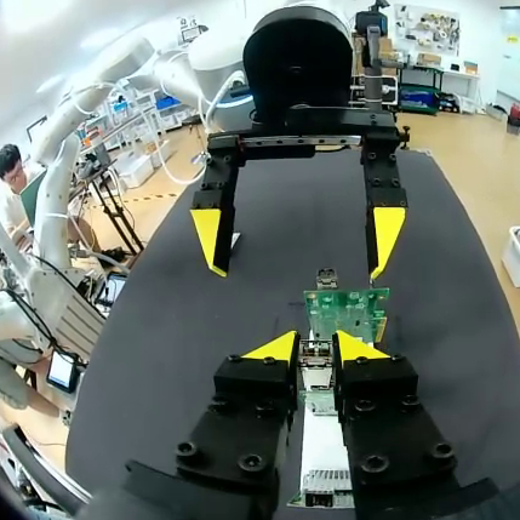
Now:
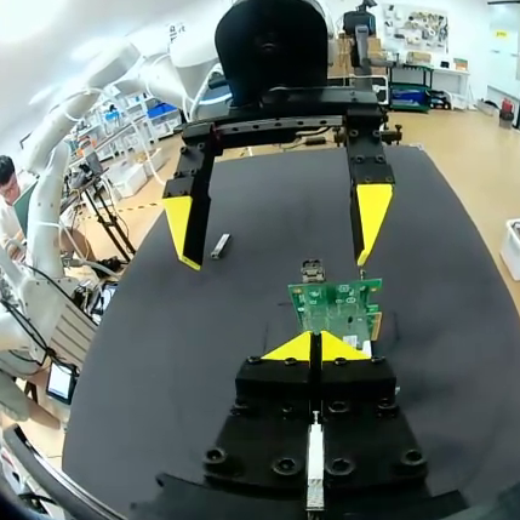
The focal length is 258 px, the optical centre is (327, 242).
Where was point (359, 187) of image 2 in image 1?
[376, 209]
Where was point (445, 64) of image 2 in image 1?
[455, 67]
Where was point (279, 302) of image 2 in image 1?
[289, 301]
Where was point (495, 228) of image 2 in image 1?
[497, 234]
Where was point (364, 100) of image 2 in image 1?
[383, 123]
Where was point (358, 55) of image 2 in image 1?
[369, 55]
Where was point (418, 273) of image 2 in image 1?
[423, 279]
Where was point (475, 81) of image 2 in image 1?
[485, 85]
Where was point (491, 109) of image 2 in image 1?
[499, 114]
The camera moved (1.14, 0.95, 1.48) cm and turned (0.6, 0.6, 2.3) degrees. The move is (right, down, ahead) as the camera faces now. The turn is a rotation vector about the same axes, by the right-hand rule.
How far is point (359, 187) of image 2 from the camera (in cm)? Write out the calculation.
In image 1: (376, 209)
Lens distortion: small
Without the rotation = (376, 209) rotated by (-0.6, -0.6, -2.3) degrees = (372, 210)
Disparity in y = 210 − 187 = 23 px
Pixels from centre = 210 − 242 = -32 px
Depth = (focal length × move down − pixels from centre × move ahead) ÷ disparity = (258 × 0.95 − (-32) × 1.48) ÷ 23 = (245.1 − (-47.36)) ÷ 23 = 292.46 ÷ 23 = 12.7 cm
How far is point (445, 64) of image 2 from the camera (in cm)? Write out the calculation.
In image 1: (455, 67)
Lens distortion: too large to triangulate
Depth by eye ≈ 319.7 cm
